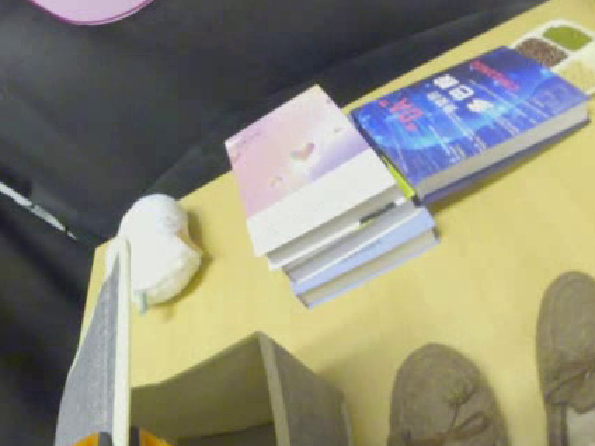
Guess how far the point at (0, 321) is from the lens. 63.4 cm
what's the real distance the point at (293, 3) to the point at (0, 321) 81.0 cm
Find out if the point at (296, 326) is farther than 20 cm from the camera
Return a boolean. true
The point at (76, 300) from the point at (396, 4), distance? 90.0 cm
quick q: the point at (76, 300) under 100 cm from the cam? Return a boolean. true
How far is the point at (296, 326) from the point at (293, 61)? 55.1 cm
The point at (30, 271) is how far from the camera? 73.7 cm
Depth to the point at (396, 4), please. 75.1 cm
